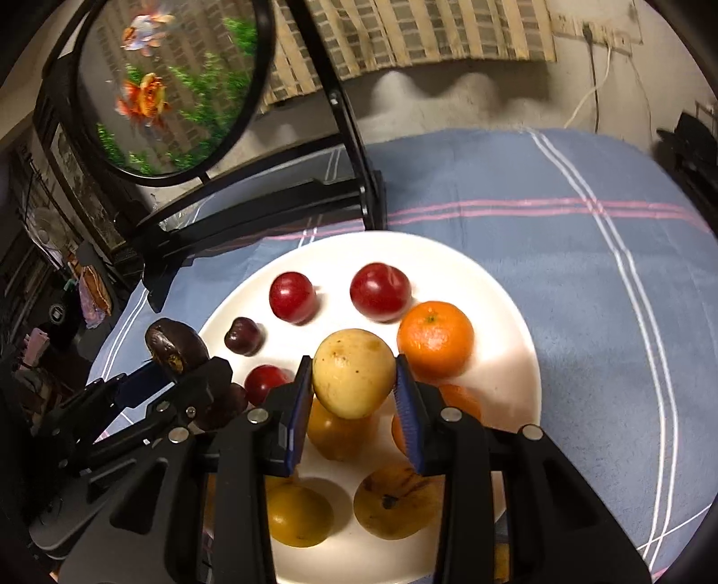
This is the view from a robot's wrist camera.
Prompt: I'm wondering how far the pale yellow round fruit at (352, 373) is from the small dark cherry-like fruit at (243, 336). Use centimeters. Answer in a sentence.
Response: Taking depth into account, the small dark cherry-like fruit at (243, 336) and the pale yellow round fruit at (352, 373) are 13.9 cm apart.

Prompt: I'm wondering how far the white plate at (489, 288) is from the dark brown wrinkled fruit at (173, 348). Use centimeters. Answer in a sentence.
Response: Taking depth into account, the dark brown wrinkled fruit at (173, 348) and the white plate at (489, 288) are 18.2 cm apart.

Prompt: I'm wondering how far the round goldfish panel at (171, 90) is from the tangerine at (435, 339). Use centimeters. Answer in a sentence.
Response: Taking depth into account, the tangerine at (435, 339) and the round goldfish panel at (171, 90) are 32.1 cm apart.

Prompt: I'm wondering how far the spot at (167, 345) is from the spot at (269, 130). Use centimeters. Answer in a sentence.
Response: Taking depth into account, the spot at (269, 130) and the spot at (167, 345) are 94.6 cm apart.

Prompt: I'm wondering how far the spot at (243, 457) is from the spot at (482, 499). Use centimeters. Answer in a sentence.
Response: Taking depth into account, the spot at (482, 499) and the spot at (243, 457) are 5.8 cm apart.

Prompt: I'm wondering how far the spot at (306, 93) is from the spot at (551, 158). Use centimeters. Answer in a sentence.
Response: Taking depth into account, the spot at (551, 158) and the spot at (306, 93) are 61.4 cm apart.

